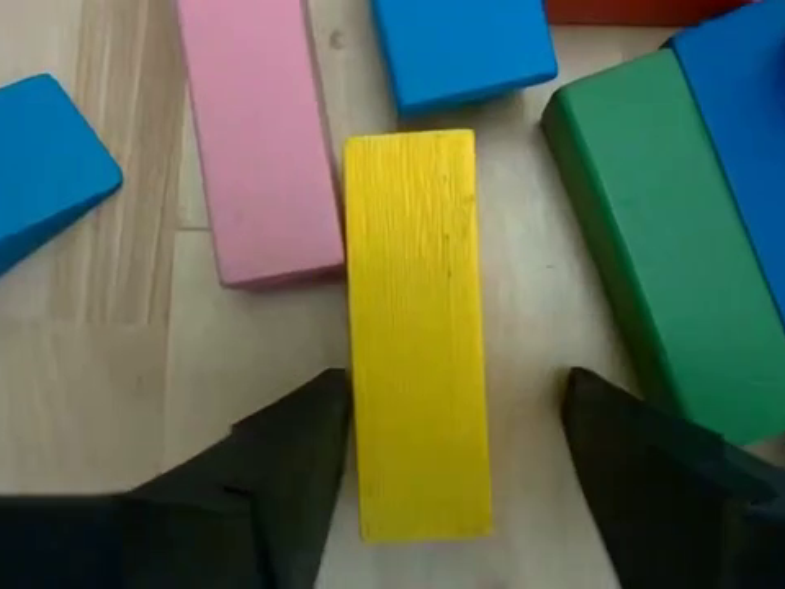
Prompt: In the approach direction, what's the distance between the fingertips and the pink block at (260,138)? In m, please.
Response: 0.012 m

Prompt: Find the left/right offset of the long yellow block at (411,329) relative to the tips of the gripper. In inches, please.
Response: Left by 0.4 in

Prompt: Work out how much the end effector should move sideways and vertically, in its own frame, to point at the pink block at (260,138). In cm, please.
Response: Left by 4.0 cm / up by 4.8 cm

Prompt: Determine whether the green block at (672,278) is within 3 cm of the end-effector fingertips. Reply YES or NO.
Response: NO

